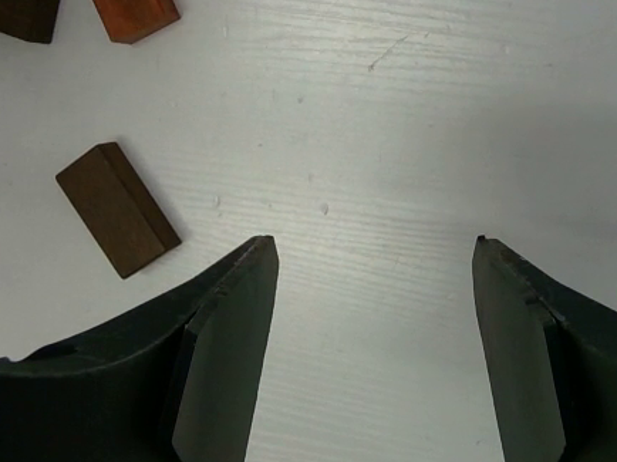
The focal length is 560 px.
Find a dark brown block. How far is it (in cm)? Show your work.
Position in the image: (100, 184)
Endpoints: (82, 156), (152, 260)
Size in pixels = sqrt((152 - 82)**2 + (260 - 156)**2) = 125 px
Real size ~ 5.8 cm
Depth = focal length * real size / size in pixels = 560 * 5.8 / 125 = 26.0 cm
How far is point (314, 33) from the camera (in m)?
0.25
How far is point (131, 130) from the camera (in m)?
0.27
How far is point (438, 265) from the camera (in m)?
0.25
